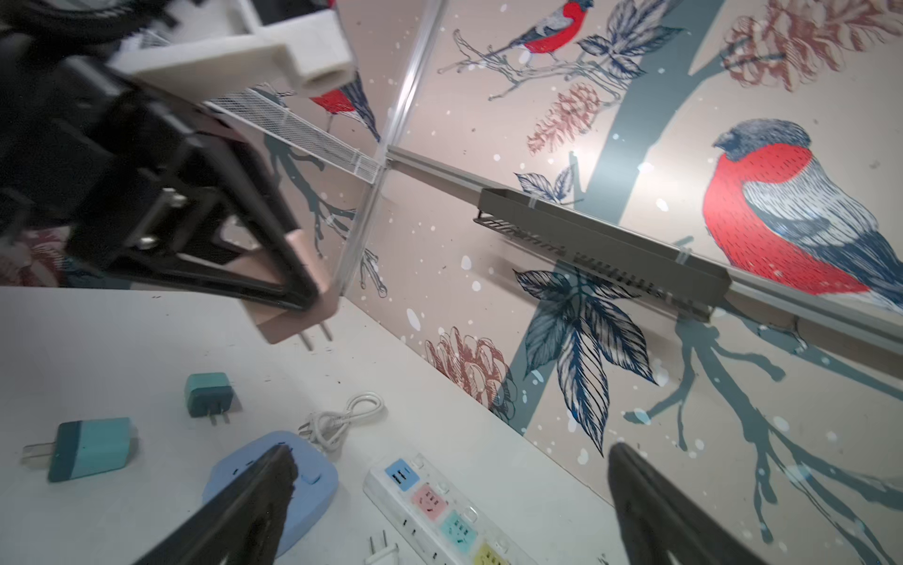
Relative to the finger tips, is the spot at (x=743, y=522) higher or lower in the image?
Lower
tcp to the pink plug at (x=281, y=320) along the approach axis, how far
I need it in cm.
7.9cm
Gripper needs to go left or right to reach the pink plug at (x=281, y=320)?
Left
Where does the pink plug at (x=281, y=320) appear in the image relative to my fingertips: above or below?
Above
